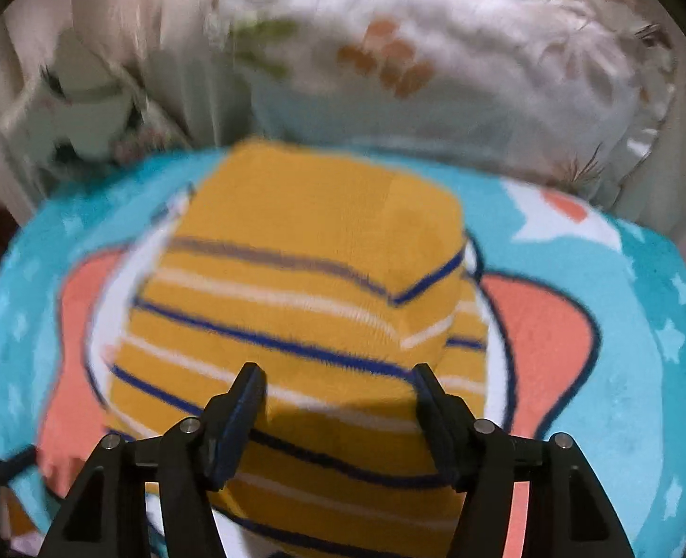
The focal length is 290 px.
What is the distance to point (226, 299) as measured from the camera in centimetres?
13.3

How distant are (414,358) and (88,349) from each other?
0.855 feet

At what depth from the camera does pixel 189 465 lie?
0.178ft

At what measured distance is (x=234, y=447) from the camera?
0.073 meters

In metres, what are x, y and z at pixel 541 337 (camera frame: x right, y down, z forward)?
(0.138, 0.038, 0.164)

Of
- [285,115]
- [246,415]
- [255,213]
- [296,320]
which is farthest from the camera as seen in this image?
[285,115]

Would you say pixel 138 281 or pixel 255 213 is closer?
pixel 255 213

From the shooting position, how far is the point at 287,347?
114mm

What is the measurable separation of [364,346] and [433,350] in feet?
0.110

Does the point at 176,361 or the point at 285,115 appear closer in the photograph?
the point at 176,361

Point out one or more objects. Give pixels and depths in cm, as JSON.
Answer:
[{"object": "large leaf-print pillow", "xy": [458, 76], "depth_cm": 18.2}]

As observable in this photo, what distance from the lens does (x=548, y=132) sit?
0.193 m

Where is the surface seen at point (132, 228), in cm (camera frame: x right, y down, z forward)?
(-23.1, -5.8, 25.5)

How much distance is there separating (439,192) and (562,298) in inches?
4.99

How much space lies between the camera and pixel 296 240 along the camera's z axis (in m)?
0.146

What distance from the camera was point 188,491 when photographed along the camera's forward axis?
46 millimetres

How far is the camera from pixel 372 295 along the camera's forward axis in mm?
123

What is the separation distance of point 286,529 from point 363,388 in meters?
0.073
